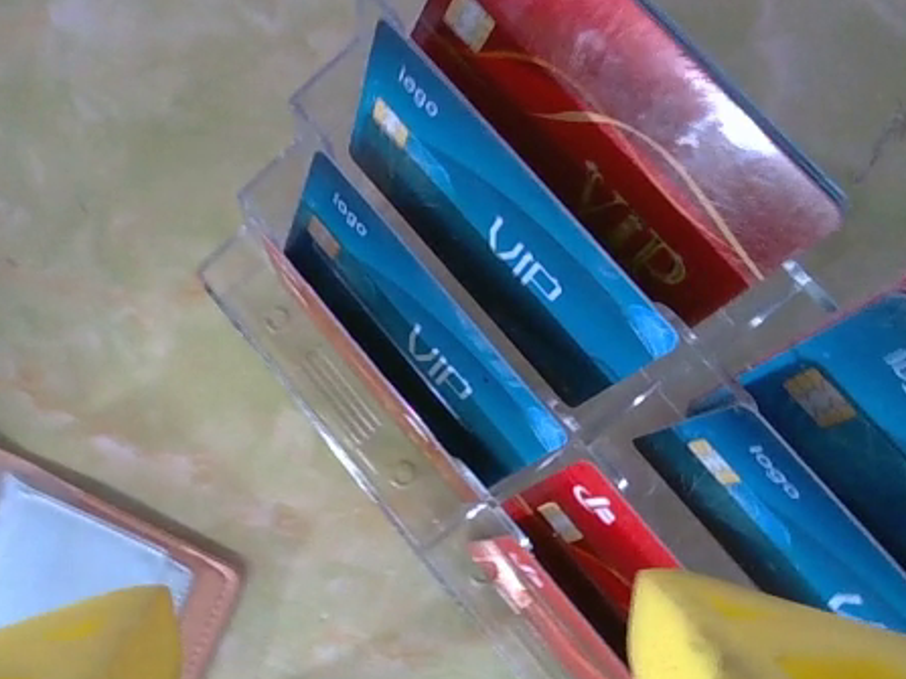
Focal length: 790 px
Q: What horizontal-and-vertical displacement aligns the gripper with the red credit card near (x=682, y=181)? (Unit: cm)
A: right: 5.0 centimeters, up: 3.3 centimeters
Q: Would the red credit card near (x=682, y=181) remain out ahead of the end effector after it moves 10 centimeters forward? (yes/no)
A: no
